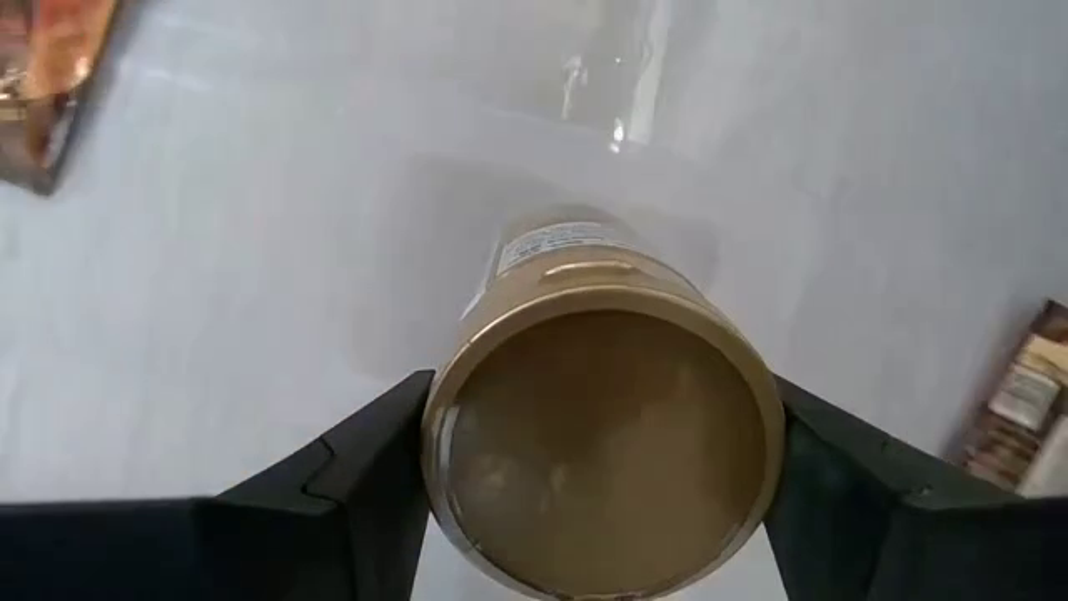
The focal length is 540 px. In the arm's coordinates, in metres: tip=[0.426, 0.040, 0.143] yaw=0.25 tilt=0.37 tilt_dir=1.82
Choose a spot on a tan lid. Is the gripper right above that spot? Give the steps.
Tan lid: at (601, 451)
Going straight down, the gripper lands at: (587, 399)
Offset right in the picture ≈ 0.001 m
Offset up in the picture ≈ -0.005 m
Picture right, in the arm's axes = (cos(yaw), sin(yaw)) = (cos(0.25), sin(0.25)) = (0.969, 0.247)
Picture up, in the arm's axes = (-sin(yaw), cos(yaw)) = (-0.247, 0.969)
Move = offset right * picture right + offset up * picture up = 0.001 * (0.969, 0.247) + (-0.005) * (-0.247, 0.969) = (0.002, -0.005) m
Target = tip + move = (0.426, 0.040) + (0.002, -0.005) = (0.428, 0.035) m
Distance to move = sqrt(0.002^2 + (-0.005)^2) = 0.005 m
Lined up (within 0.02 m)? 0.005 < 0.02, so yes
